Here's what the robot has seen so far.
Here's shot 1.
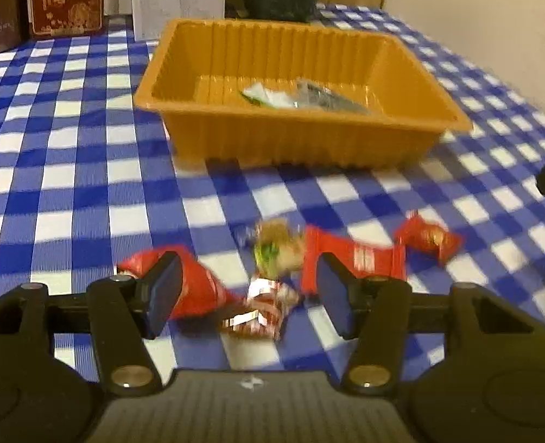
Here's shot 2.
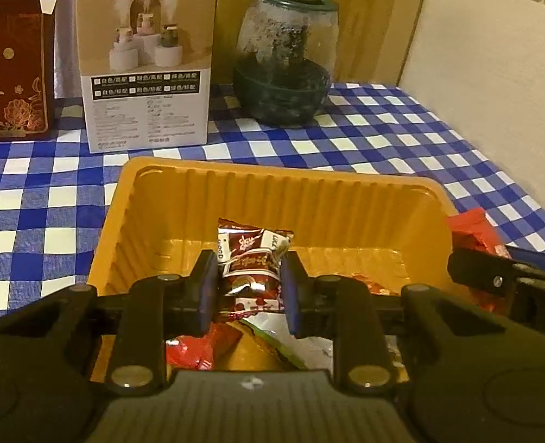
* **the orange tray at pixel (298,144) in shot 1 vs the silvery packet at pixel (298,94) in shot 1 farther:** the silvery packet
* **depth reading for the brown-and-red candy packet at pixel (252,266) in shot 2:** 15.7 cm
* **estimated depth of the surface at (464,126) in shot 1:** 30.3 cm
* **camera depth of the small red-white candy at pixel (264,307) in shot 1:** 23.3 cm
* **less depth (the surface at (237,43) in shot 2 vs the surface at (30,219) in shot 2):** the surface at (30,219) in shot 2
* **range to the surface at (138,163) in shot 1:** 32.1 cm
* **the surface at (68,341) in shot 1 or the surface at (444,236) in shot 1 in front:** the surface at (68,341) in shot 1
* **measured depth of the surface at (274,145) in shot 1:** 32.2 cm
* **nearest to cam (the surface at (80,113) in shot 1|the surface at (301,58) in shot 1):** the surface at (80,113) in shot 1
